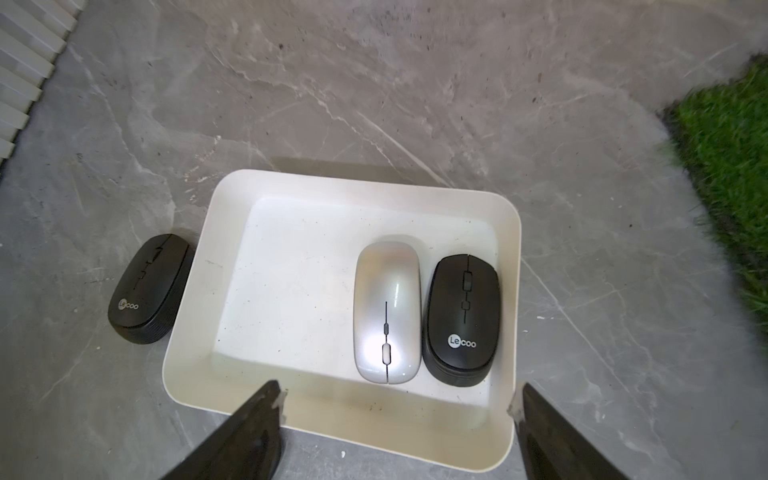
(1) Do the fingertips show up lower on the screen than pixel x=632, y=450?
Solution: no
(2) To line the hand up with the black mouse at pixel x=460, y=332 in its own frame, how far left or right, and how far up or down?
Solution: right by 5.3 cm, down by 6.0 cm
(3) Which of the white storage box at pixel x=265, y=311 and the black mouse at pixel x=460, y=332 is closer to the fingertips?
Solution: the black mouse
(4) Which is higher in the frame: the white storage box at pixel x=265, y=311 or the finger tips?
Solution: the white storage box at pixel x=265, y=311
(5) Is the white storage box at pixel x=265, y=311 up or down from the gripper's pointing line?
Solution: down
